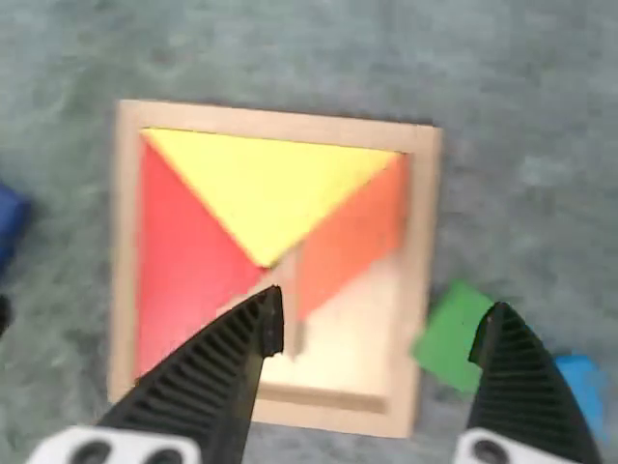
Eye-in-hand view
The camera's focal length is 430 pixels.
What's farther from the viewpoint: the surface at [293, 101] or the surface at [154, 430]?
The surface at [293, 101] is the farther one.
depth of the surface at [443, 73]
Somewhere near 0.171 m.
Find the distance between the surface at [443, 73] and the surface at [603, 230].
Around 0.089 m, point to point.
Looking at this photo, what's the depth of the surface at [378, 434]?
Somewhere near 0.175 m.
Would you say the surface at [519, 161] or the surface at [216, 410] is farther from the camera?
The surface at [519, 161] is the more distant one.
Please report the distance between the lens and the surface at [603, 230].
Maybe 0.173 m.
